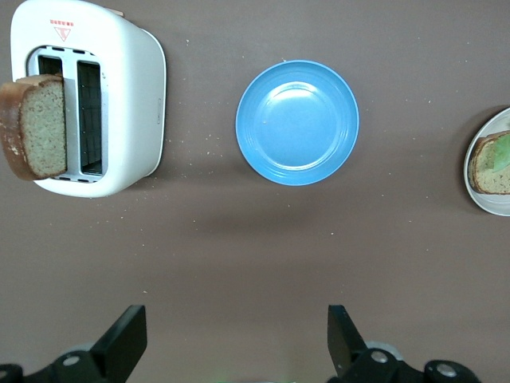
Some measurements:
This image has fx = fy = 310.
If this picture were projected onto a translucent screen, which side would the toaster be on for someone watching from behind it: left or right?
Right.
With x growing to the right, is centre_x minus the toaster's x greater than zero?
Yes.
